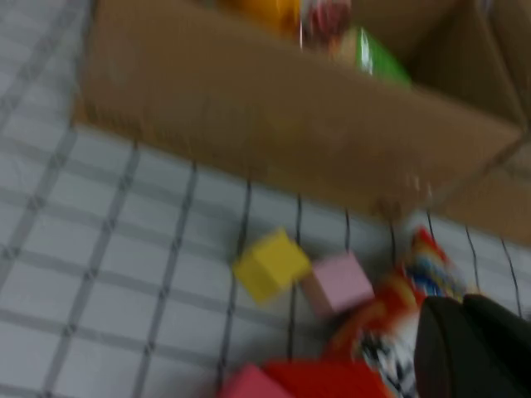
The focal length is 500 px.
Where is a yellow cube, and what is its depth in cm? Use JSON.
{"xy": [270, 265], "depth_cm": 36.1}
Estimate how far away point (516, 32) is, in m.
0.45
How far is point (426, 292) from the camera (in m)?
0.38
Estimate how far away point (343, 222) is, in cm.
46.9
